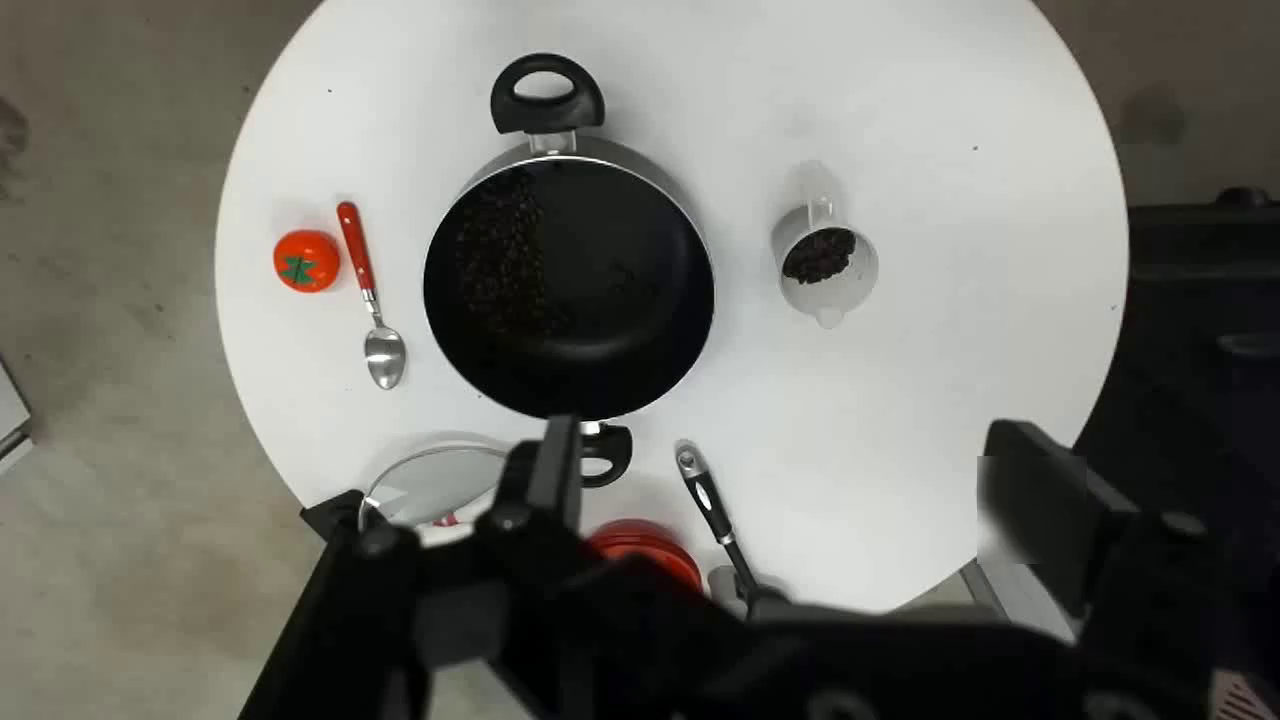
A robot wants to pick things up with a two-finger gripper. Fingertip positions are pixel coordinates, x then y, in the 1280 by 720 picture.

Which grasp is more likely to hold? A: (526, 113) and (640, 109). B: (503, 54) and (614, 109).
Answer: B

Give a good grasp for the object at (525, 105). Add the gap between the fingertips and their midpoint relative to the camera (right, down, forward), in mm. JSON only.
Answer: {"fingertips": [[549, 164], [579, 49]], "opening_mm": 90, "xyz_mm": [-58, -194, 564]}

